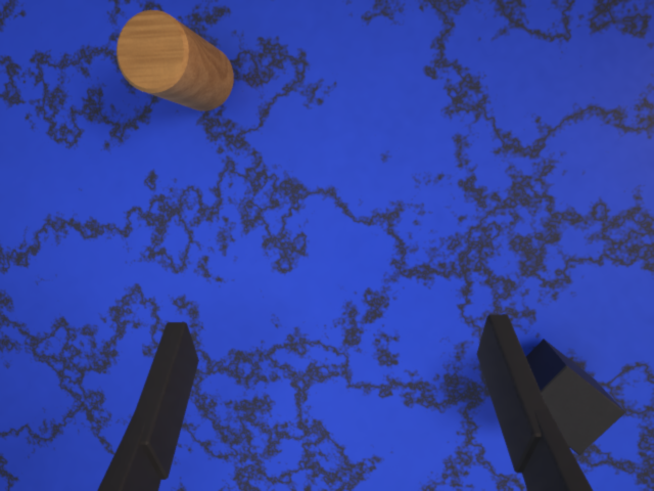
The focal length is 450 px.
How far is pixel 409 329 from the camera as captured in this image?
0.763 feet

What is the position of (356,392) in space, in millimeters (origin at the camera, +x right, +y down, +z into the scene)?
(16, 78, 242)

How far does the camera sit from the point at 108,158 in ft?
0.82

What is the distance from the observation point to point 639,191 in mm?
205

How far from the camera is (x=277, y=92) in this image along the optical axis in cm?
22.9

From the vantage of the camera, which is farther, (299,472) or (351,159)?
(299,472)

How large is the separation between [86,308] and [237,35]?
17.6cm

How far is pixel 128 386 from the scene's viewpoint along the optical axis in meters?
0.27

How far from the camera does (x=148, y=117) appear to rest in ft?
0.80

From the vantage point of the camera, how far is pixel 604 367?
217 mm

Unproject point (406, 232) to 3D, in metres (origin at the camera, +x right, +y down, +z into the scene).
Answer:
(0.040, -0.006, 0.226)

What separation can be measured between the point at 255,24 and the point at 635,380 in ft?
0.83

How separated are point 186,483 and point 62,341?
0.370 ft

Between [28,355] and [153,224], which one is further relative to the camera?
[28,355]

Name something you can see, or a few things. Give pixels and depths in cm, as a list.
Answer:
- block (572,397): 18.8 cm
- cylinder (173,61): 18.5 cm

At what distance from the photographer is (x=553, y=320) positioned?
8.62 inches

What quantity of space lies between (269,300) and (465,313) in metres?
0.10

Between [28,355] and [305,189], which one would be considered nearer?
[305,189]
